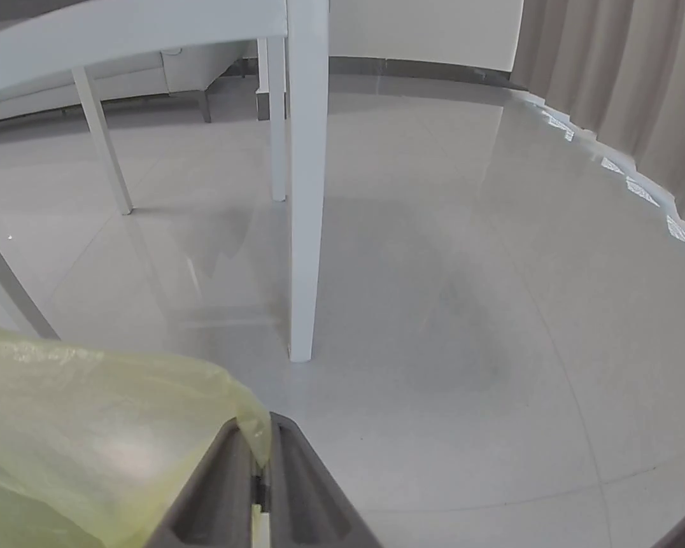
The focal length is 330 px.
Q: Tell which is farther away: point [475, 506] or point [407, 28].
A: Of point [475, 506] and point [407, 28], the camera is farther from point [407, 28].
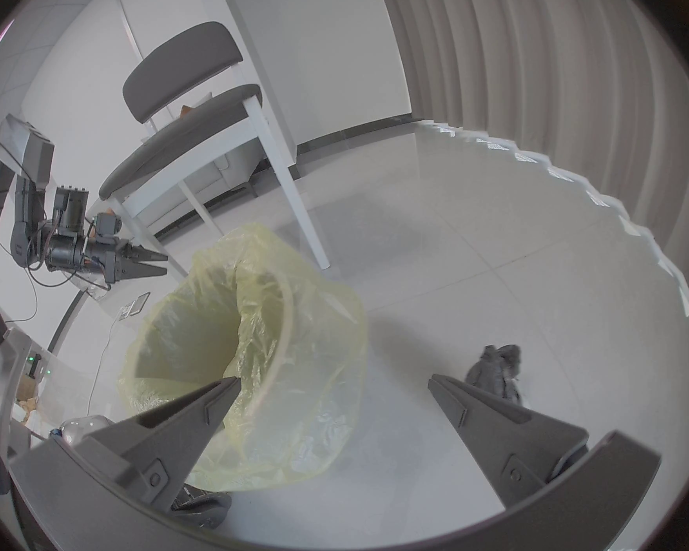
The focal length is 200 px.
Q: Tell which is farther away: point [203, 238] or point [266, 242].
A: Of point [203, 238] and point [266, 242], the camera is farther from point [203, 238].
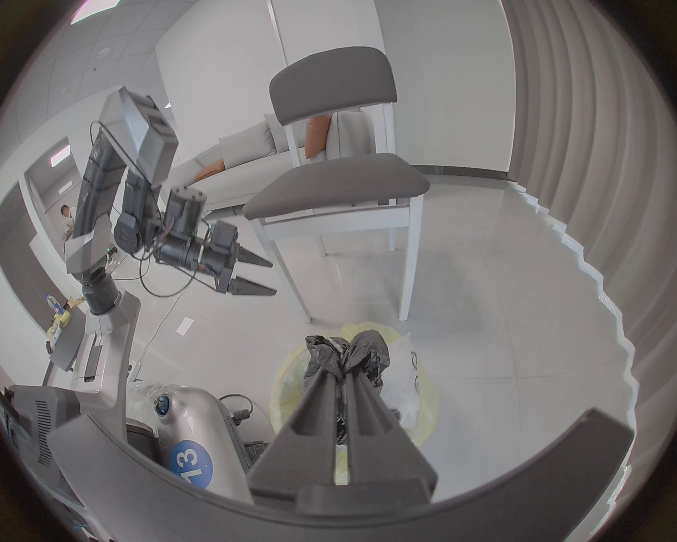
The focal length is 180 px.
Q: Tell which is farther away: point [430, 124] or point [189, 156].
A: Of point [430, 124] and point [189, 156], the camera is farther from point [189, 156].
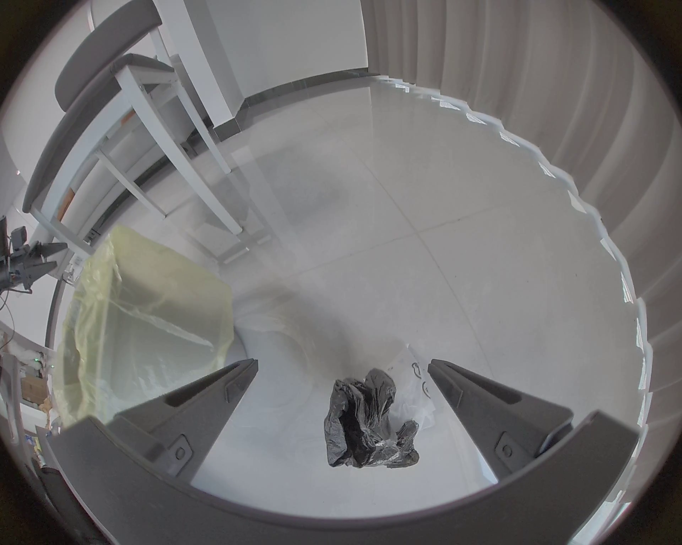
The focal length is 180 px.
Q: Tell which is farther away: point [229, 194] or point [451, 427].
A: Of point [229, 194] and point [451, 427], the camera is farther from point [229, 194].
